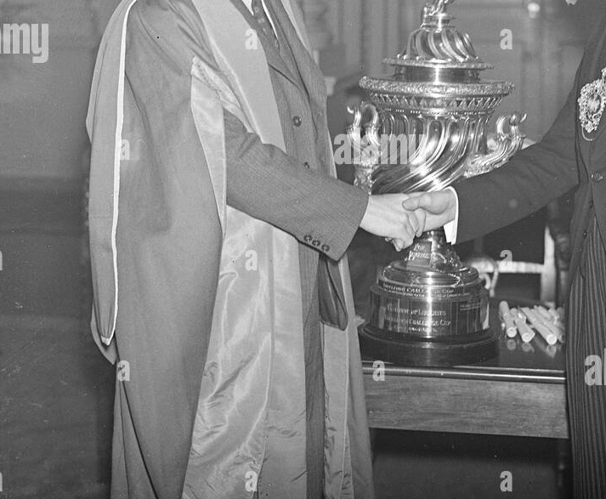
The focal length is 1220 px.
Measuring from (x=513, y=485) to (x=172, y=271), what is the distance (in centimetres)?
191

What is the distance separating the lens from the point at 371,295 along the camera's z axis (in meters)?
3.19

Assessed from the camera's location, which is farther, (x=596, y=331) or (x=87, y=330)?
(x=87, y=330)

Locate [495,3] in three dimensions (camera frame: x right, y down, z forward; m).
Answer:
(1.06, -1.36, 6.65)

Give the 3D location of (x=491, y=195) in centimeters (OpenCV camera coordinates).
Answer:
(46, -13, 293)

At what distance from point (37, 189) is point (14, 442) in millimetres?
1947

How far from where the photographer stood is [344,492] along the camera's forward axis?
9.03 ft

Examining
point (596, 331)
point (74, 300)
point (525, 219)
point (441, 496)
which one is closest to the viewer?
point (596, 331)

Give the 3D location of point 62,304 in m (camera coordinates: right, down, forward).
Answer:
(-1.08, 0.25, 5.57)

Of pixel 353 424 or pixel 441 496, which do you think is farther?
pixel 441 496

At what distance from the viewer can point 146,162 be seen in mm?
2533

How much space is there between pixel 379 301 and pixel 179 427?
76 cm

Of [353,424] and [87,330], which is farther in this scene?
[87,330]

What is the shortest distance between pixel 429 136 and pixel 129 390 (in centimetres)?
98

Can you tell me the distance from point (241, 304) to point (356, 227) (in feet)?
0.96

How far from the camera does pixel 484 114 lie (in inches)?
118

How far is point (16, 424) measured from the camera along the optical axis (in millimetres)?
4356

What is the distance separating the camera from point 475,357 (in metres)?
2.96

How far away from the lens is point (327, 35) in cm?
600

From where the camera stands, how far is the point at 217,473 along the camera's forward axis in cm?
256

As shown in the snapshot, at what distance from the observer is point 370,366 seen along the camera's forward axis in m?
2.94

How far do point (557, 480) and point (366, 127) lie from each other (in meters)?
1.47

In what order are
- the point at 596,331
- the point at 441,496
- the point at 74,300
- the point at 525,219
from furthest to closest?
the point at 74,300, the point at 525,219, the point at 441,496, the point at 596,331
